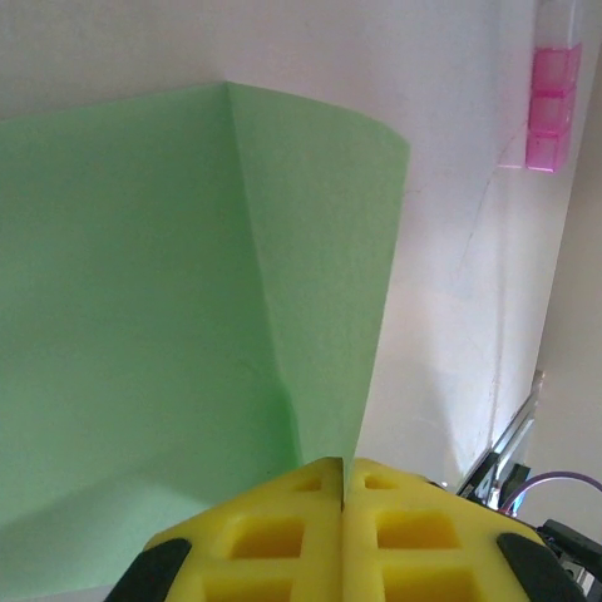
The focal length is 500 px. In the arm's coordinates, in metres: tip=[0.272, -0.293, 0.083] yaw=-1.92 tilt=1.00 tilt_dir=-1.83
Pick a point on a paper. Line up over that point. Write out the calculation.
Paper: at (122, 314)
Where the gripper would land: (131, 387)
Error right in the picture ≈ 0.001 m
Error up in the picture ≈ 0.021 m
Picture right, in the arm's axes = (cos(yaw), sin(yaw)) = (cos(-1.92), sin(-1.92)) = (-0.342, -0.940)
Picture up, in the arm's axes = (-sin(yaw), cos(yaw)) = (0.940, -0.342)
Move = error right · picture right + error up · picture up = 0.001 · (-0.342, -0.940) + 0.021 · (0.940, -0.342) = (0.019, -0.008) m
New position = tip + move = (0.272, -0.293) + (0.019, -0.008) = (0.291, -0.301) m
Distance to move = √(0.019² + (-0.008)²) = 0.021 m
Lined up before the move (within 0.02 m)? 0.021 ≥ 0.02, so no
